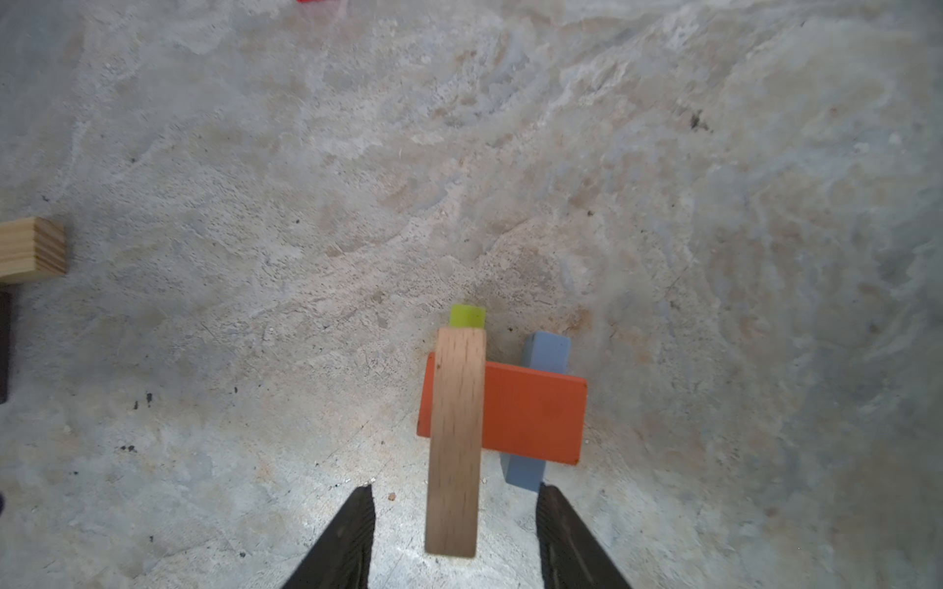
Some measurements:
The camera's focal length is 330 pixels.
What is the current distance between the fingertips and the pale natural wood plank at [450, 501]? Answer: 0.5 centimetres
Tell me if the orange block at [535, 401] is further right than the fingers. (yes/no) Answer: yes
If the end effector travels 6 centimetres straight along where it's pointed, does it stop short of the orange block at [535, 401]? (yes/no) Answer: no
